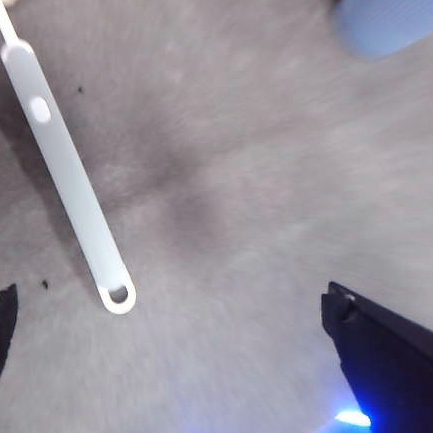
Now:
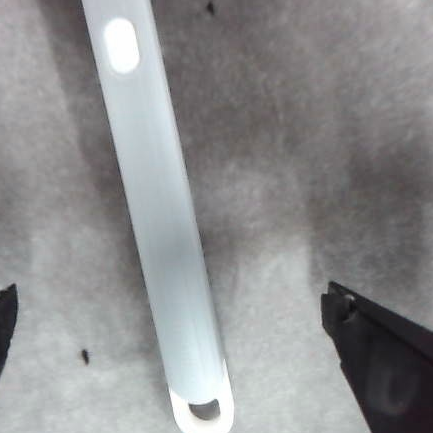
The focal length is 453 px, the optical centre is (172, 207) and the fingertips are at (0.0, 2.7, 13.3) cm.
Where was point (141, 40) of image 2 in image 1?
[50, 106]
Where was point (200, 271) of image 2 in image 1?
[102, 218]
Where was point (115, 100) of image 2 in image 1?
[41, 136]
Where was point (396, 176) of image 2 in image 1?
[189, 158]
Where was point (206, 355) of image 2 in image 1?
[114, 258]
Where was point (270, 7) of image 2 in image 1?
[111, 86]
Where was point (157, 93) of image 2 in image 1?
[62, 130]
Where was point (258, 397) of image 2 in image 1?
[147, 286]
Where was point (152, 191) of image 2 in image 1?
[70, 179]
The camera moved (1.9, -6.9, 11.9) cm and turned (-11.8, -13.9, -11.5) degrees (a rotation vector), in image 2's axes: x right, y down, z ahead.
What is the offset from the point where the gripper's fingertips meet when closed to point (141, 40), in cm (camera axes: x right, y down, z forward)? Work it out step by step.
In image 1: (50, 106)
Lens distortion: small
Corrected for the turn = (50, 106) rotated by (11.8, 13.9, 11.5) degrees = (191, -6)
Parallax in x = 191 − 141 = 50 px
Pixels from centre = 191 − 172 = 19 px
Depth = (focal length × move right − pixels from centre × move ahead) ÷ parallax = (453 × 1.9 − 19 × 11.9) ÷ 50 = (860.7 − 226.1) ÷ 50 = 634.6 ÷ 50 = 12.7 cm
Right of the camera = (x − centre x) × depth ÷ focal length = (141 − 172) × 12.7 ÷ 453 = -0.9 cm
Down from the camera = (y − centre y) × depth ÷ focal length = (40 − 207) × 12.7 ÷ 453 = -4.7 cm
Offset = (right, down, depth) − fingertips = (-0.9, -4.7, 12.7) − (0.0, 2.7, 13.3) = (-0.9, -7.4, -0.6) cm
Would closing now pinch that exact spot? no
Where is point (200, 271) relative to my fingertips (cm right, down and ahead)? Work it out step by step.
In image 1: (102, 218)
Lens distortion: small
Corrected for the turn = (102, 218) rotated by (11.8, 13.9, 11.5) degrees = (221, 121)
Parallax in y = 121 − 271 = -150 px
Pixels from centre = 121 − 207 = -86 px
Depth = (focal length × move down − pixels from centre × move ahead) ÷ parallax = (453 × (-6.9) − (-86) × 11.9) ÷ (-150) = (-3125.7 − (-1023.4)) ÷ (-150) = -2102.3 ÷ (-150) = 14.0 cm
Right of the camera = (x − centre x) × depth ÷ focal length = (200 − 172) × 14.0 ÷ 453 = 0.9 cm
Down from the camera = (y − centre y) × depth ÷ focal length = (271 − 207) × 14.0 ÷ 453 = 2.0 cm
Offset = (right, down, depth) − fingertips = (0.9, 2.0, 14.0) − (0.0, 2.7, 13.3) = (0.9, -0.7, 0.7) cm
Would closing now pinch that exact spot? maybe
